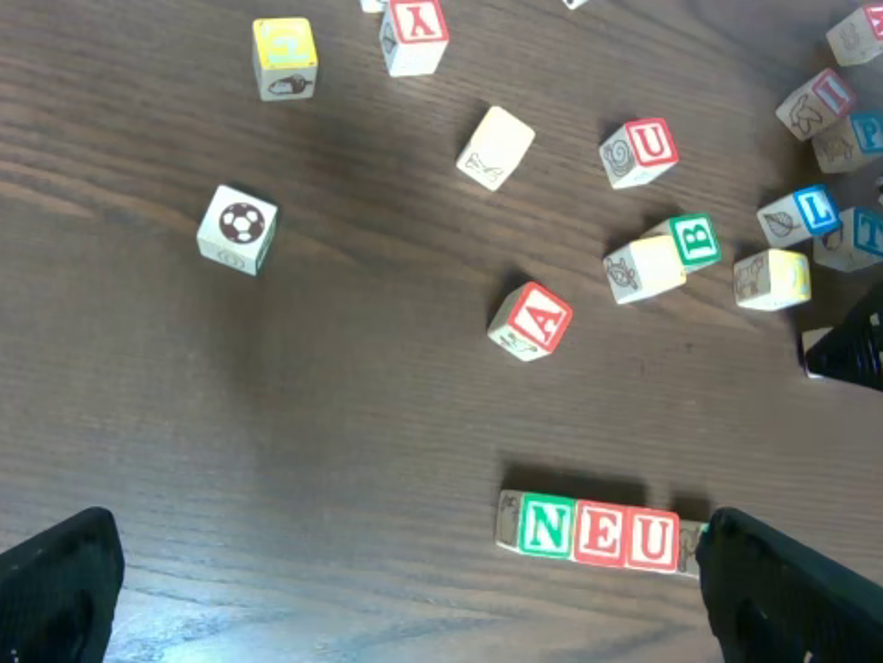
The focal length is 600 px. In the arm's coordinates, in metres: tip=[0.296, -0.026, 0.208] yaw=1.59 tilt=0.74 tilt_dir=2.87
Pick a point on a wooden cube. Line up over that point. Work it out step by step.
Wooden cube: at (488, 159)
Spot straight below the gripper: (293, 499)
Offset right in the image ≈ 0.098 m
Offset up in the image ≈ 0.187 m
Image right, in the arm's axes = (cos(yaw), sin(yaw)) = (cos(1.59), sin(1.59)) = (-0.019, 1.000)
Image up, in the arm's axes = (-sin(yaw), cos(yaw)) = (-1.000, -0.019)
Move = offset right × image right + offset up × image up = 0.098 × (-0.019, 1.000) + 0.187 × (-1.000, -0.019) = (-0.189, 0.094) m
Goal = tip + move = (0.296, -0.026) + (-0.189, 0.094) = (0.107, 0.068) m
Length of the move = √((-0.189)² + 0.094²) = 0.211 m
Already lined up (within 0.02 m)? 0.211 ≥ 0.02, so no
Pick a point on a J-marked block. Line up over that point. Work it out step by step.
J-marked block: at (641, 150)
Spot straight below the gripper: (293, 499)
Offset right in the image ≈ 0.191 m
Offset up in the image ≈ 0.202 m
Image right, in the arm's axes = (cos(yaw), sin(yaw)) = (cos(1.59), sin(1.59)) = (-0.019, 1.000)
Image up, in the arm's axes = (-sin(yaw), cos(yaw)) = (-1.000, -0.019)
Move = offset right × image right + offset up × image up = 0.191 × (-0.019, 1.000) + 0.202 × (-1.000, -0.019) = (-0.206, 0.187) m
Goal = tip + move = (0.296, -0.026) + (-0.206, 0.187) = (0.090, 0.161) m
Length of the move = √((-0.206)² + 0.187²) = 0.278 m
Already lined up (within 0.02 m)? 0.278 ≥ 0.02, so no
